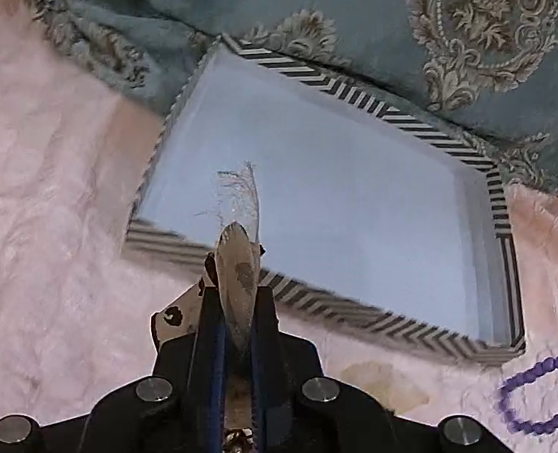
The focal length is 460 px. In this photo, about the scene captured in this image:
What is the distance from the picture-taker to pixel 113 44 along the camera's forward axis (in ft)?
1.226

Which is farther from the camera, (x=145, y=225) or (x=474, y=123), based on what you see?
(x=474, y=123)

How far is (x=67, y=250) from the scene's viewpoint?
0.852 ft

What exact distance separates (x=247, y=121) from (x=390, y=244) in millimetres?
166

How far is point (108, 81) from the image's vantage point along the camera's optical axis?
1.205ft

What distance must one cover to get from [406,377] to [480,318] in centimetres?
11.1

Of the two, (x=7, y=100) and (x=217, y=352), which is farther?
(x=7, y=100)

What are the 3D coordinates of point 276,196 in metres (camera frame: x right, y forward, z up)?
(-0.002, 0.365, 0.024)

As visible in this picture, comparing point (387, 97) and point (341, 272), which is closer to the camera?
point (341, 272)

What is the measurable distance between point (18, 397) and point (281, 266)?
0.201m

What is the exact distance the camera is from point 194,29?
414mm

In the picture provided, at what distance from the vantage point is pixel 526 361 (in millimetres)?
379

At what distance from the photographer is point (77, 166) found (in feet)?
0.960

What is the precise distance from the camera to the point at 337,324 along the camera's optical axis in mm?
324

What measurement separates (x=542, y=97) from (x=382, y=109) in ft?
0.764

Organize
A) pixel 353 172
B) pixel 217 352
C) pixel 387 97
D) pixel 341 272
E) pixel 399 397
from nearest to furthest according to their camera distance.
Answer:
pixel 217 352 < pixel 399 397 < pixel 341 272 < pixel 353 172 < pixel 387 97

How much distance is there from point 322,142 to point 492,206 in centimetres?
20.0

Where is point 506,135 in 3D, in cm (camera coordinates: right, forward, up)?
(28.5, 51.0, 10.6)

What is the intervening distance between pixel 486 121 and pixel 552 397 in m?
0.318

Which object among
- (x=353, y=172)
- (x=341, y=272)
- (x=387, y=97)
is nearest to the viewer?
(x=341, y=272)

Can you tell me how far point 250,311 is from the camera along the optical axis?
0.364 feet

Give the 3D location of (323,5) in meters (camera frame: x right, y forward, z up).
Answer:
(0.047, 0.413, 0.217)

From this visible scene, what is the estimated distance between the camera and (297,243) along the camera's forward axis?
35.0 cm
